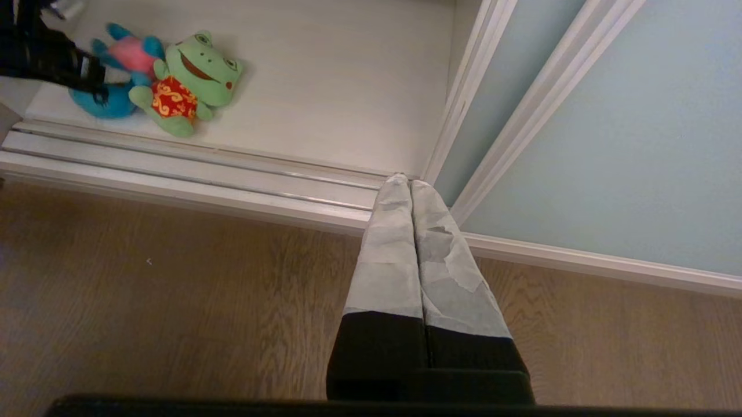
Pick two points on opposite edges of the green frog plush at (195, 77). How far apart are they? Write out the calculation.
Physical span: about 17.4 cm
Opposite edges: (156, 121), (219, 52)
Span in the image = sqrt((219 - 156)^2 + (121 - 52)^2) = 93 px
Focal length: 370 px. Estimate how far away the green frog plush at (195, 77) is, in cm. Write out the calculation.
Distance from the camera = focal length * physical span / span in the image = 370 * 17.4 / 93 = 69.2 cm
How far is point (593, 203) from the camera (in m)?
0.487
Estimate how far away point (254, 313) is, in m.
0.700
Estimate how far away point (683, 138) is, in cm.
34.0
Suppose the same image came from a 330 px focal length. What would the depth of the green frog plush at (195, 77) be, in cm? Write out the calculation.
Distance from the camera = focal length * physical span / span in the image = 330 * 17.4 / 93 = 61.7 cm
